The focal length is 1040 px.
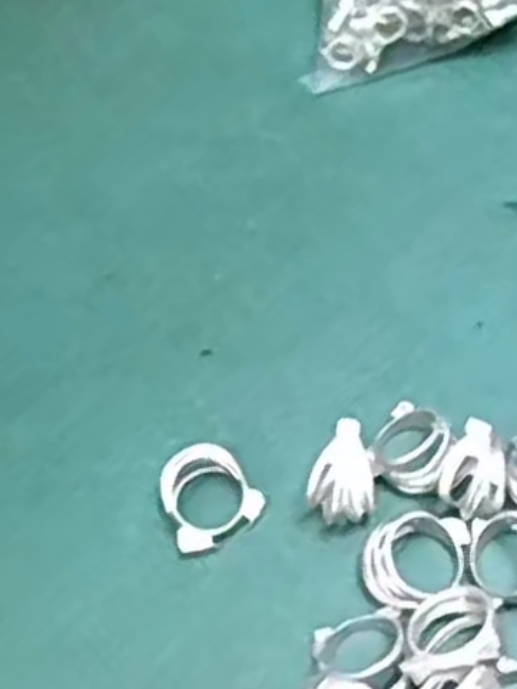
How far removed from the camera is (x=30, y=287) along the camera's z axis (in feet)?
1.078

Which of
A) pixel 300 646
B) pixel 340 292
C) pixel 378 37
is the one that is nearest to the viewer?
pixel 300 646

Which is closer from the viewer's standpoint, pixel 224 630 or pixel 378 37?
pixel 224 630

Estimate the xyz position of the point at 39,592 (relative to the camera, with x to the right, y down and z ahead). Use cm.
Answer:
(-5.5, 6.4, 27.8)

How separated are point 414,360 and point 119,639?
0.108 m

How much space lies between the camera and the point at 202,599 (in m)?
0.270

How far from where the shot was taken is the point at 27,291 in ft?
1.076

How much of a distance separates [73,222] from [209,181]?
0.146 feet

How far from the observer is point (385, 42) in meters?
0.342

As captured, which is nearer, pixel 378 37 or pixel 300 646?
pixel 300 646

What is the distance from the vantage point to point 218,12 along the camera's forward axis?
37.6cm

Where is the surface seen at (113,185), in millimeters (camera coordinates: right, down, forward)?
(-46, -51, 342)

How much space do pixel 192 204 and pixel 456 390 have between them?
0.350 feet

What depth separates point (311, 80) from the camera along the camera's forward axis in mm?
352

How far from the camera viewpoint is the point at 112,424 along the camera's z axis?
0.987 ft

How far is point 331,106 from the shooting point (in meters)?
0.345

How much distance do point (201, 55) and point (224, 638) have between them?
203 millimetres

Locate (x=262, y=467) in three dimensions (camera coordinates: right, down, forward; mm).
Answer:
(2, 33, 285)

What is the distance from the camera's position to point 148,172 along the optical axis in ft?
1.124

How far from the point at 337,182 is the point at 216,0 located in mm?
98

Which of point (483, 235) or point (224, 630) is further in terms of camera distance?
point (483, 235)

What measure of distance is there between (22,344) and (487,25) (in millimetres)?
180

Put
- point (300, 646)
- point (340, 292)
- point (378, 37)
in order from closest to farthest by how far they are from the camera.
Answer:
point (300, 646) → point (340, 292) → point (378, 37)
